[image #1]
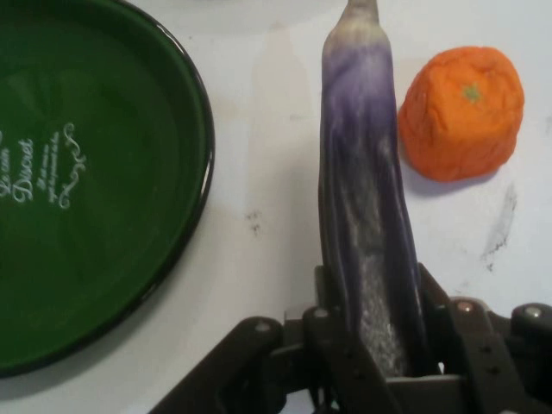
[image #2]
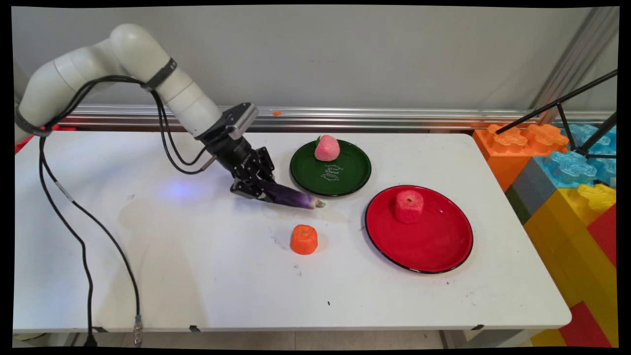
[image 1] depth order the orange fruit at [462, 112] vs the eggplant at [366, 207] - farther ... The orange fruit.
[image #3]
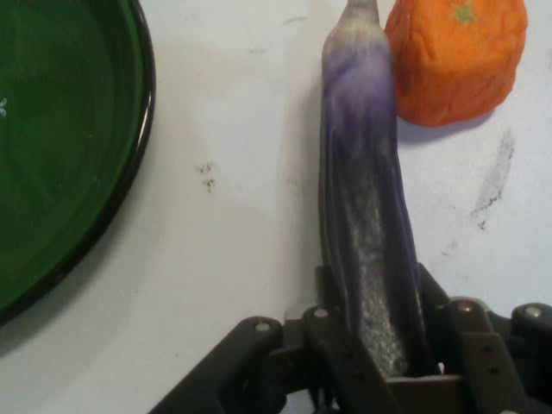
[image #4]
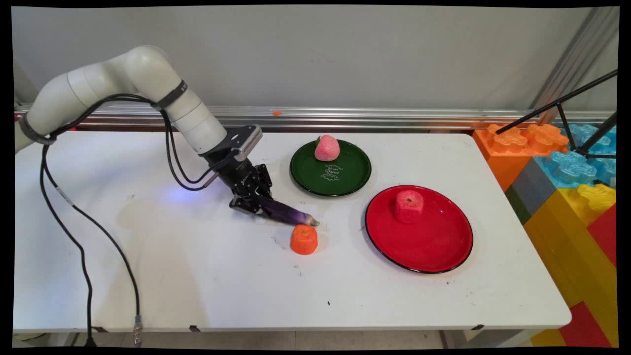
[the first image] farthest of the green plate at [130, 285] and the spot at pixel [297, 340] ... The green plate at [130, 285].
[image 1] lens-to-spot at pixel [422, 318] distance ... 15.7 cm.
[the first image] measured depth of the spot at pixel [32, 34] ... 32.2 cm.
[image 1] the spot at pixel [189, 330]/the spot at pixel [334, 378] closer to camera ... The spot at pixel [334, 378].
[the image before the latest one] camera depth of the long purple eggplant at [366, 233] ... 17.3 cm.
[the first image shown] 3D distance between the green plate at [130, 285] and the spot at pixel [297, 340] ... 14.2 cm.
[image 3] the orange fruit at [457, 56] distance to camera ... 20.7 cm.
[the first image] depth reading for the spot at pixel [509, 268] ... 27.3 cm.
